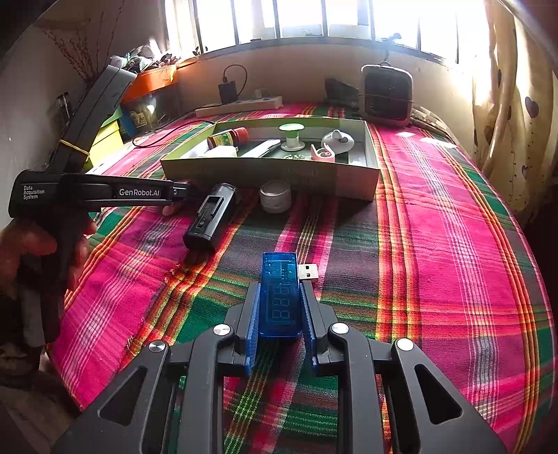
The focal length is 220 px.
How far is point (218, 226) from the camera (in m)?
0.160
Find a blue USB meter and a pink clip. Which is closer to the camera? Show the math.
Blue USB meter: at (279, 295), depth ~ 11.1 cm
Pink clip: at (324, 155), depth ~ 23.5 cm
Comparison: 11.1 < 23.5
Answer: blue USB meter
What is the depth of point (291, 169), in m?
0.189
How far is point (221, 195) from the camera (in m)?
0.179
